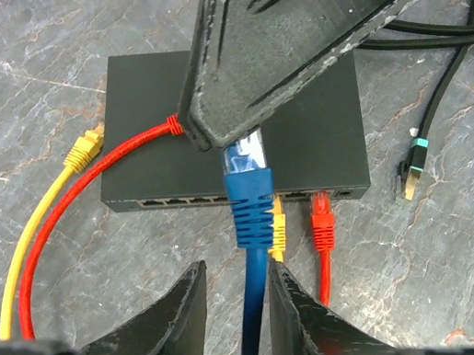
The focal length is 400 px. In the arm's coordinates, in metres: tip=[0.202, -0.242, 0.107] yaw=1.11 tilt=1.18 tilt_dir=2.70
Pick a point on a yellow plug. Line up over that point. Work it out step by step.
Yellow plug: pixel (86, 147)
Going straight down, the gripper lands at: (248, 299)
Gap right in the picture: about -0.103 m
Gap up in the picture: about 0.095 m
Picture right, in the arm's axes = (cos(yaw), sin(yaw)) = (cos(1.11), sin(1.11)) = (0.445, 0.896)
Picture up, in the arm's axes = (-sin(yaw), cos(yaw)) = (-0.896, 0.445)
Move = gap right * picture right + gap up * picture up = -0.103 * (0.445, 0.896) + 0.095 * (-0.896, 0.445) = (-0.131, -0.050) m
Goal = tip + move = (0.202, -0.242) + (-0.131, -0.050) = (0.071, -0.292) m
Distance to move = sqrt((-0.131)^2 + (-0.050)^2) = 0.140 m
Lined up before moving (within 0.02 m)? 0.140 >= 0.02, so no
